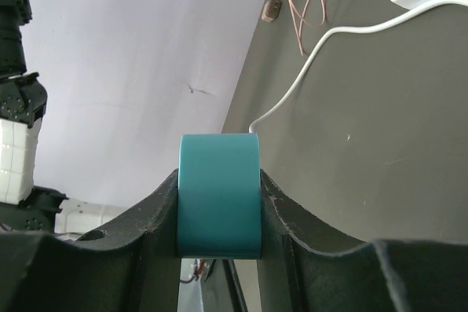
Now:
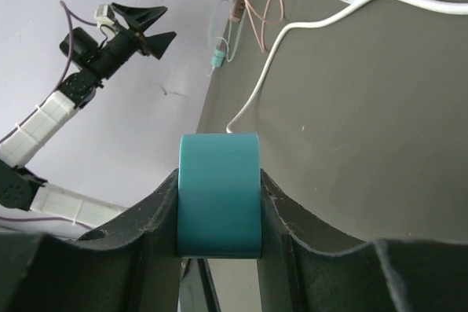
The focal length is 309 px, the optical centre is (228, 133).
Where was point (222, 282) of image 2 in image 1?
[251, 287]
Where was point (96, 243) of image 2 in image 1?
on the gripper
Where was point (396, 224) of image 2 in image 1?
hidden
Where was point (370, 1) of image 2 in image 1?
[435, 7]
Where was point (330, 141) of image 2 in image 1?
[381, 153]
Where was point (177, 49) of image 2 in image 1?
[207, 47]
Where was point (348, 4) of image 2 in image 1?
[407, 10]
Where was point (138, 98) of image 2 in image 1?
[165, 95]
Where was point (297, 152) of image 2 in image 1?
[341, 162]
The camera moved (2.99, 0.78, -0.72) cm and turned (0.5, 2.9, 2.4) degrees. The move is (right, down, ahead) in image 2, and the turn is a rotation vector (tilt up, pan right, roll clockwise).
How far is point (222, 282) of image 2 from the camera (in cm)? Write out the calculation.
Match in image 1: (251, 287)
Lens distortion: small
Corrected for the turn = (251, 287) rotated by (-0.5, -2.9, -2.4) degrees = (242, 289)
Parallax in x = 242 - 222 = 20 px
Pixels from centre = 242 - 228 = 14 px
Depth = (focal length * move right - pixels from centre * move ahead) / parallax = (309 * 2.99 - 14 * (-0.72)) / 20 = (923.91 - (-10.08)) / 20 = 933.99 / 20 = 46.7 cm
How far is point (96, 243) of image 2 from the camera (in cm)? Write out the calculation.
Match in image 1: it moves with the camera, so can't triangulate
Depth by eye ≈ 6.3 cm
